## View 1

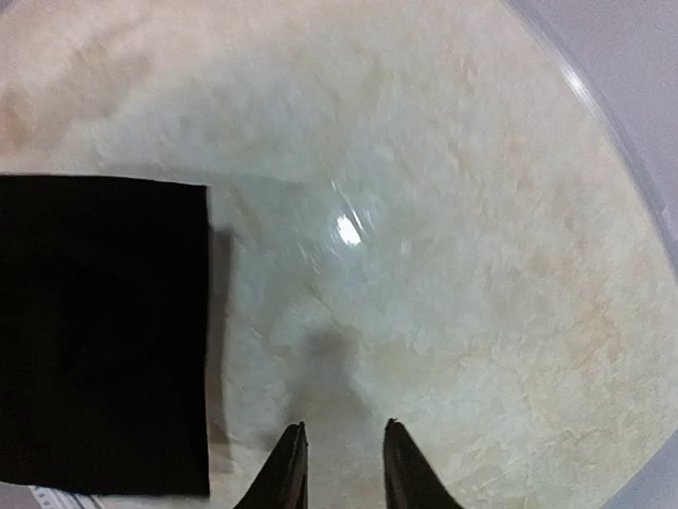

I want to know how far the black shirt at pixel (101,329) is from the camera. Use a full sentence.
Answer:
By my estimate, the black shirt at pixel (101,329) is 11.0 in from the camera.
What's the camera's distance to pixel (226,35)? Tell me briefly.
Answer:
Pixel (226,35) appears at a camera distance of 12.7 in.
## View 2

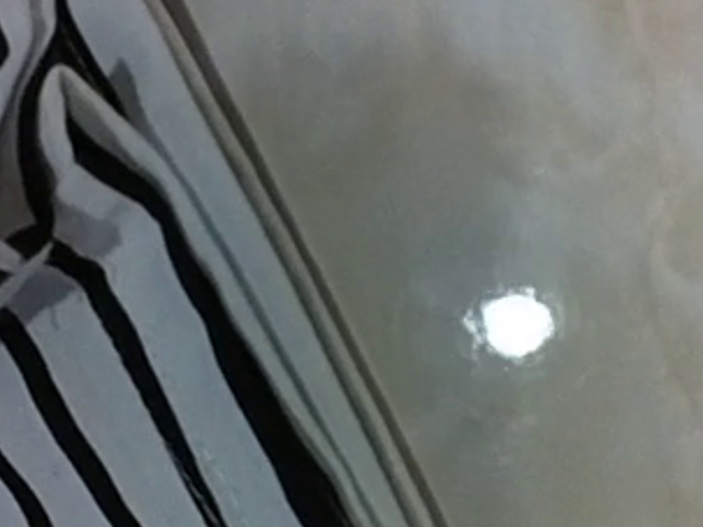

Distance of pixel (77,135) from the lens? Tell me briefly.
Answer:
Pixel (77,135) has a depth from the camera of 4.0 in.
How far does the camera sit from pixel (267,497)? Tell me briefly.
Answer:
In camera coordinates, pixel (267,497) has a depth of 3.8 in.
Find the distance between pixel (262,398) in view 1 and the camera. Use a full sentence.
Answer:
Looking through the camera, pixel (262,398) in view 1 is about 11.5 in away.
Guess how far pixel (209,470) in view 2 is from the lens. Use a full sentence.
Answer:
Pixel (209,470) in view 2 has a depth from the camera of 3.9 in.
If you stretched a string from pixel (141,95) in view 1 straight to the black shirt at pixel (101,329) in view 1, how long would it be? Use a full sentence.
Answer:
The direct distance between pixel (141,95) in view 1 and the black shirt at pixel (101,329) in view 1 works out to 9.4 in.
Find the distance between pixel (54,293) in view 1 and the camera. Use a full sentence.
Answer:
Pixel (54,293) in view 1 has a depth from the camera of 11.0 in.
